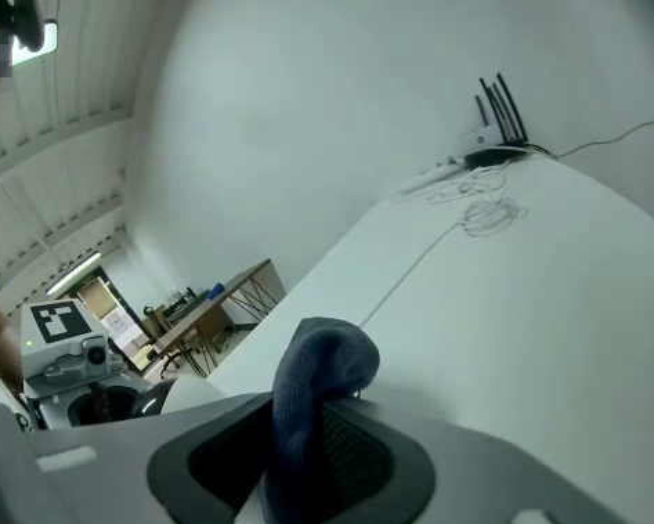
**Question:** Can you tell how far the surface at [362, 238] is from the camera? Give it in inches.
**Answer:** 21.2

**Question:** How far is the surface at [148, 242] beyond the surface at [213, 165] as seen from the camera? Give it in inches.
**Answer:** 46.1

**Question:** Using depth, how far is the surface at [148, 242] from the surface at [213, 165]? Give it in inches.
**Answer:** 86.5

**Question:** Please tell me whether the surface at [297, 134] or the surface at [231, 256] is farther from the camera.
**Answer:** surface at [231, 256]

